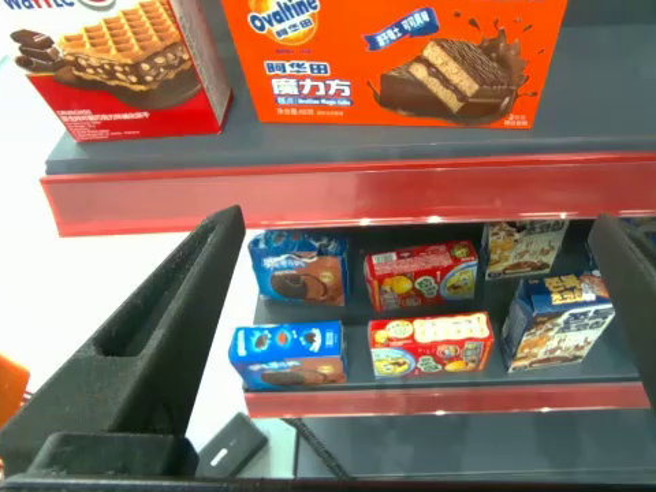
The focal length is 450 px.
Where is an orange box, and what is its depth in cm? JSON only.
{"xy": [395, 60], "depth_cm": 21.7}
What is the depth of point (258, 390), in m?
0.583
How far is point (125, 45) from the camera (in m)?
0.213
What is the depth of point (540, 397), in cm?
57.3
